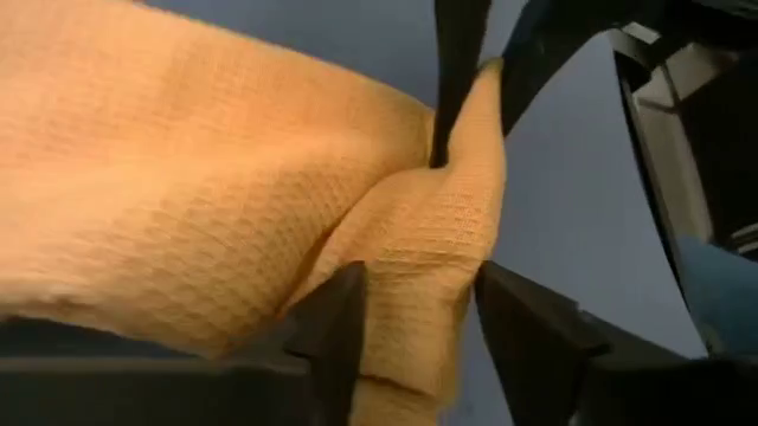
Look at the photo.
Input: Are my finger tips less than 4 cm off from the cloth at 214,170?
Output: No
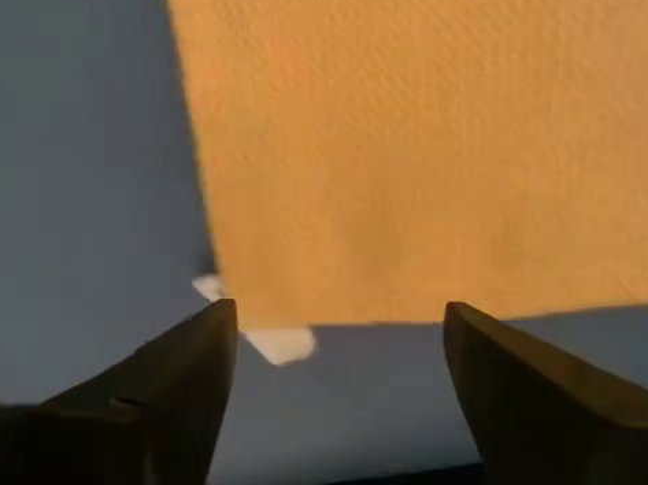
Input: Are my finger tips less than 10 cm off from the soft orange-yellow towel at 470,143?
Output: Yes
